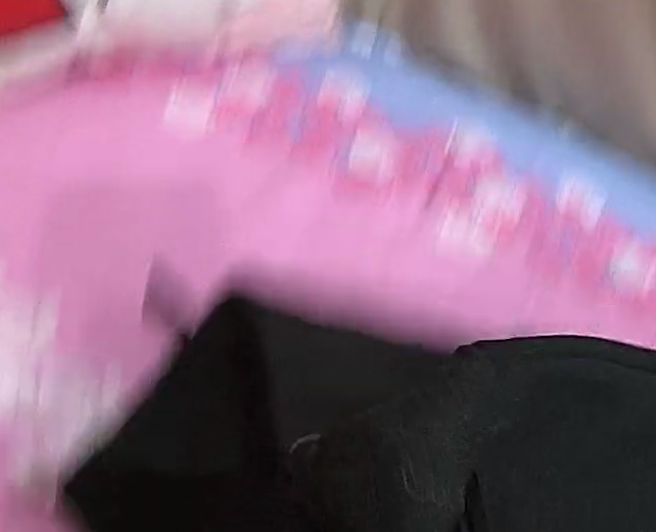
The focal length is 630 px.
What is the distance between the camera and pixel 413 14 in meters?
0.57

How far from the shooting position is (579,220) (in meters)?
0.47

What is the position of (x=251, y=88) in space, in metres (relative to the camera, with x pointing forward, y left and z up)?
(0.489, 0.062, 0.142)

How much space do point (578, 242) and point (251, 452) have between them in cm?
31.9

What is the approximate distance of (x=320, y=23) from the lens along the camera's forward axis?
538mm

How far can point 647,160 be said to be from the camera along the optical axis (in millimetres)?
537

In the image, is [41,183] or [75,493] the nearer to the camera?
[75,493]

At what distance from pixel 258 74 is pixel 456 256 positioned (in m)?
0.24

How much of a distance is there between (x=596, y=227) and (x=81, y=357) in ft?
1.27

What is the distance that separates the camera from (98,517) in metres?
0.22

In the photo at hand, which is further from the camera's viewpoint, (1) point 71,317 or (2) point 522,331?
(2) point 522,331

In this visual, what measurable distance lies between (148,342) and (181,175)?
138 millimetres

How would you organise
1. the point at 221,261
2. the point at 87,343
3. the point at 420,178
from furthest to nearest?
the point at 420,178 > the point at 221,261 > the point at 87,343

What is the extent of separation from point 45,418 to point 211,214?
16.3cm

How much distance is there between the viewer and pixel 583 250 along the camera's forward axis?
44.2 centimetres

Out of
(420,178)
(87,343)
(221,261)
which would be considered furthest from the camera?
(420,178)

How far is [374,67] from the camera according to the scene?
574mm

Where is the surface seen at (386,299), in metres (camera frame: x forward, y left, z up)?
(0.353, -0.033, -0.019)

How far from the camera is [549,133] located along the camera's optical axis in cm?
56.8

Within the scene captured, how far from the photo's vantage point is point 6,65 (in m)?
0.39

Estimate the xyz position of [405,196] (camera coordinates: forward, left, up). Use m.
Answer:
(0.432, -0.052, 0.048)

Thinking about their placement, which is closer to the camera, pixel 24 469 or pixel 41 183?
pixel 24 469
